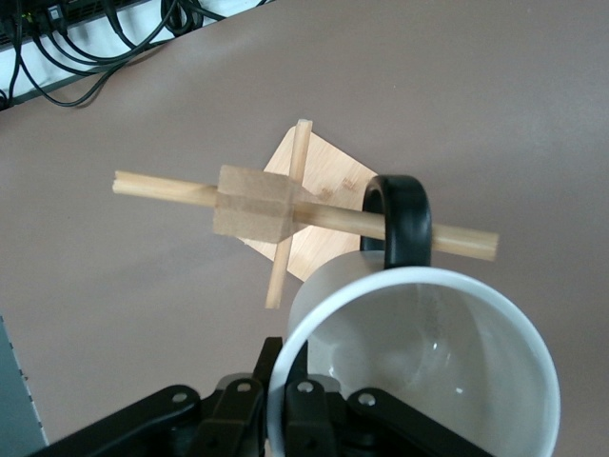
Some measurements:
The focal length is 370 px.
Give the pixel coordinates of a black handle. (x=403, y=205)
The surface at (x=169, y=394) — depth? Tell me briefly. Approximately 11.1 cm.
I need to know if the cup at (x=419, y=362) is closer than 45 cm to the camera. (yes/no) Yes.
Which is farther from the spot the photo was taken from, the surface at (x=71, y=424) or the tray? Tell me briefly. I don't see any tray in this image.
